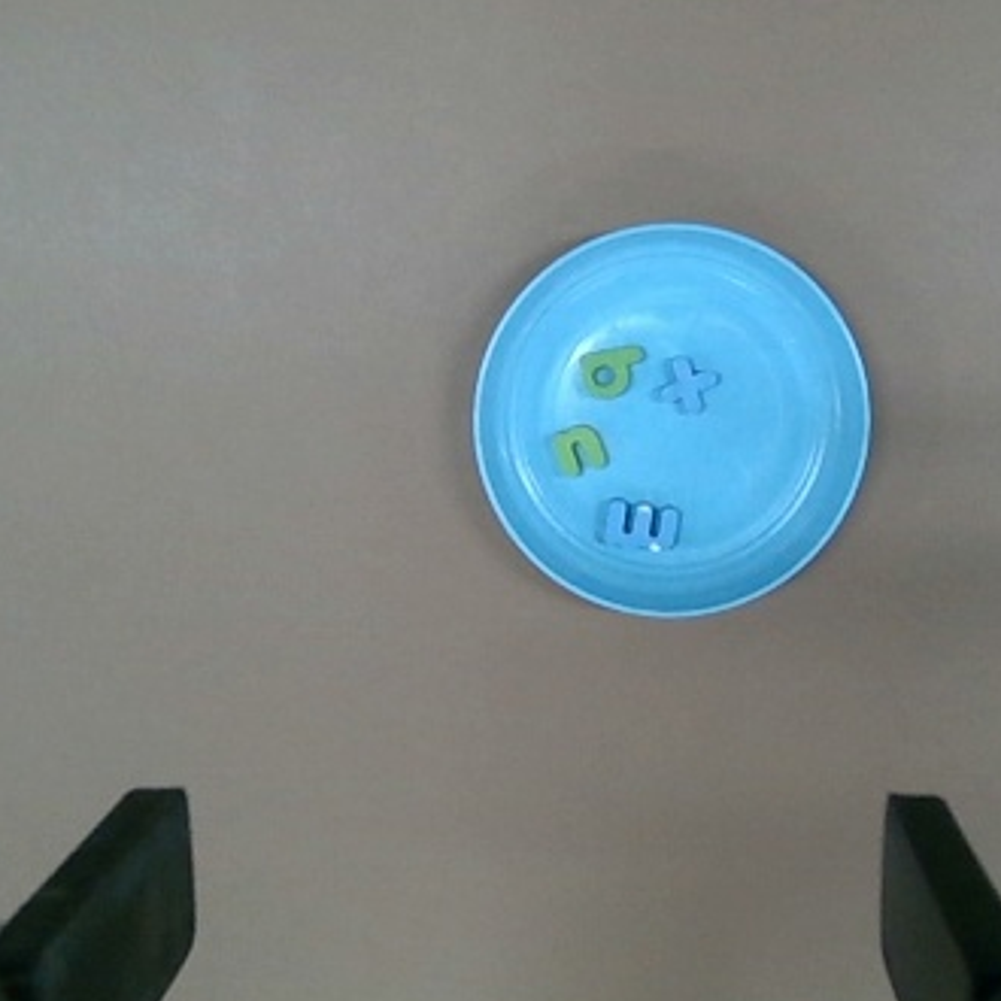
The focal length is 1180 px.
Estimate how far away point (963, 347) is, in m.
0.620
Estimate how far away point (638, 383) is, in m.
0.610
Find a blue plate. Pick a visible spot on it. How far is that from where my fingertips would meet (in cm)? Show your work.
Where the fingertips would meet: at (536, 861), depth ~ 16.4 cm
Blue plate: at (671, 411), depth ~ 61.2 cm
Ahead = object depth - fingertip depth = 61.2 - 16.4 = 44.8 cm
Right of the fingertips ~ 4.2 cm
Down from the fingertips ~ -6.5 cm
Distance = sqrt(ahead**2 + right**2 + down**2) = sqrt(44.8**2 + 4.2**2 + (-6.5)**2) = 45.5 cm
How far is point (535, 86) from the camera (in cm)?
60.0
